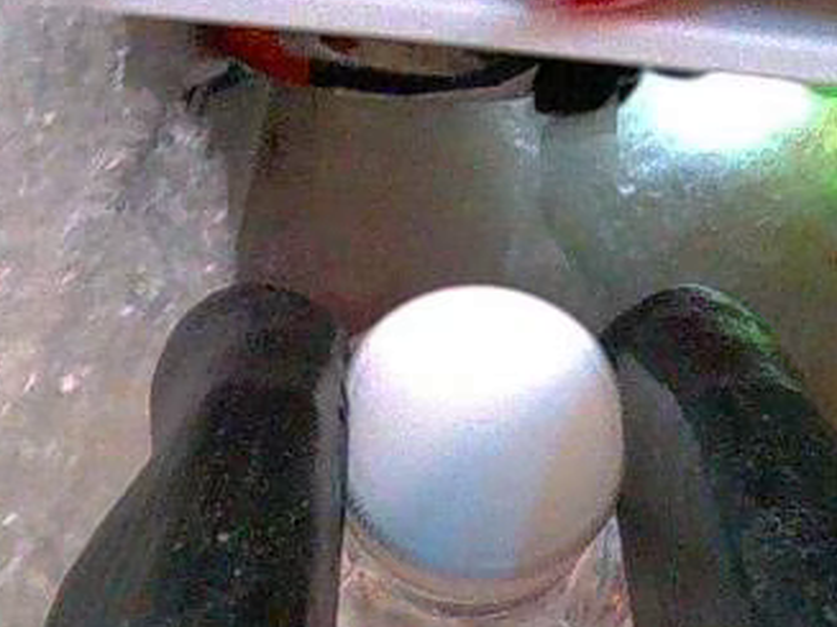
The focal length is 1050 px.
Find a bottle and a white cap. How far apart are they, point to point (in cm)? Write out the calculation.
Bottle: pixel (490, 392), depth: about 9.1 cm
White cap: pixel (485, 444), depth: about 8.9 cm
Offset in the image plane: about 0.4 cm
Depth offset = 9.1 - 8.9 = 0.2 cm
Distance = sqrt(offset in the image plane^2 + depth offset^2) = sqrt(0.4^2 + 0.2^2) = 0.4 cm
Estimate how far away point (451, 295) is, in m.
0.096
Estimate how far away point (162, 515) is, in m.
0.065
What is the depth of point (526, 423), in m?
0.090
